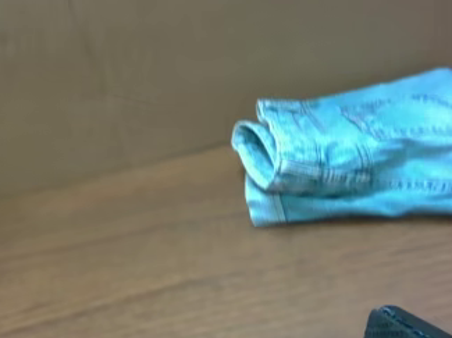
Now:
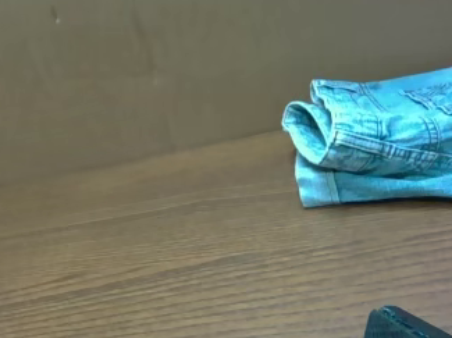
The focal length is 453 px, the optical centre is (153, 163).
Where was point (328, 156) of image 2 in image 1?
[275, 182]
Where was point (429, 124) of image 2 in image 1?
[361, 150]
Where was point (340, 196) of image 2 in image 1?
[285, 216]
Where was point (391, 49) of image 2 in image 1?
[327, 68]
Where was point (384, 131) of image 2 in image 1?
[323, 158]
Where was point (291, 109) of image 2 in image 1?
[239, 129]
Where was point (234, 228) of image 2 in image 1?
[191, 250]
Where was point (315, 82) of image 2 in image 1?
[260, 103]
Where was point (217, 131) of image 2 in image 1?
[171, 147]
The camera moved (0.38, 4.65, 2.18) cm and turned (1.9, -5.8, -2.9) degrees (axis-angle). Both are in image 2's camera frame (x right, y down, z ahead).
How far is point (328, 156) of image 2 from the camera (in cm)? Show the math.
Same point in image 1: (275, 182)
Lens distortion: small
Without the rotation = (275, 182) rotated by (-1.9, 5.8, 2.9) degrees = (324, 206)
Disparity in y = 206 - 156 = 50 px
Pixels from centre = 206 - 163 = 43 px
Depth = (focal length * move down - pixels from centre * move ahead) / disparity = (453 * 4.65 - 43 * 2.18) / 50 = (2106.45 - 93.74) / 50 = 2012.71 / 50 = 40.3 cm
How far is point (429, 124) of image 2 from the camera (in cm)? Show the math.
Same point in image 1: (361, 150)
Lens distortion: small
Without the rotation = (361, 150) rotated by (-1.9, 5.8, 2.9) degrees = (419, 177)
Disparity in y = 177 - 124 = 53 px
Pixels from centre = 177 - 163 = 14 px
Depth = (focal length * move down - pixels from centre * move ahead) / disparity = (453 * 4.65 - 14 * 2.18) / 53 = (2106.45 - 30.52) / 53 = 2075.93 / 53 = 39.2 cm
